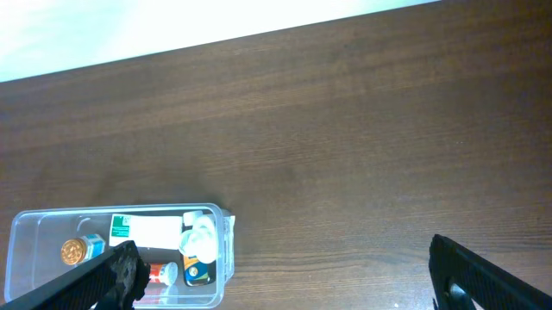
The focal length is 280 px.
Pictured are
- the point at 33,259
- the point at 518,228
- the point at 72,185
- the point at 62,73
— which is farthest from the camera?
the point at 62,73

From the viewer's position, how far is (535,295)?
0.196 ft

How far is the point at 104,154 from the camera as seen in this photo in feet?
1.711

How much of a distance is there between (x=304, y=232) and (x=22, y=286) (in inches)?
16.91

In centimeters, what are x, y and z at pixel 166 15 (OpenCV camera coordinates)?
(-17.4, -22.7, 45.4)

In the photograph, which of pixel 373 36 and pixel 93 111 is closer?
pixel 373 36

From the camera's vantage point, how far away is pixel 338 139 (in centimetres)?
46.7

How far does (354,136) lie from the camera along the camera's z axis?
0.464 meters

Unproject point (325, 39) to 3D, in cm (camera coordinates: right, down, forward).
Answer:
(9.4, -20.7, 50.3)

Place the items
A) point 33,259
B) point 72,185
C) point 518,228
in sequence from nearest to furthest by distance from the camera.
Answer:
point 518,228 → point 33,259 → point 72,185

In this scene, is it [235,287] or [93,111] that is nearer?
[235,287]

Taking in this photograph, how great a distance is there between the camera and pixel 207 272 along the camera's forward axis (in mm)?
425

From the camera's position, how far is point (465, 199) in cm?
42.3

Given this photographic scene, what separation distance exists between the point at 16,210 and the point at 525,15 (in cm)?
96.9

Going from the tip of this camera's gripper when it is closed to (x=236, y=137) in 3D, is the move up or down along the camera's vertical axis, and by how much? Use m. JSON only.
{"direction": "up", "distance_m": 0.064}

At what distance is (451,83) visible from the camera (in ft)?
1.504

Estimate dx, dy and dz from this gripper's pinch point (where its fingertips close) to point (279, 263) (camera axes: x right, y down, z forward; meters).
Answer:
(0.010, 0.140, 0.348)

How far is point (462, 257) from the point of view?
0.253 ft

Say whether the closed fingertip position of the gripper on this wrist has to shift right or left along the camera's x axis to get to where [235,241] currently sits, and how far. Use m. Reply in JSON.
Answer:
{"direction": "left", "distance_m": 0.061}

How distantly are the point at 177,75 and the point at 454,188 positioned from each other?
1.688 feet

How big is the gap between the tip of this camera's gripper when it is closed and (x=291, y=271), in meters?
0.376

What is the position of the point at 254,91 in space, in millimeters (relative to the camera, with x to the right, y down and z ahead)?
(-33, -112, 503)

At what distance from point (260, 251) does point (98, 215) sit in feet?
0.992

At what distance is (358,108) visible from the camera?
47.2 centimetres

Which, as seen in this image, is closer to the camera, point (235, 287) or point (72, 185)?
point (235, 287)

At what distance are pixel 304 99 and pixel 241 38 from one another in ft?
0.571

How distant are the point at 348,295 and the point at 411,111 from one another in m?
0.309
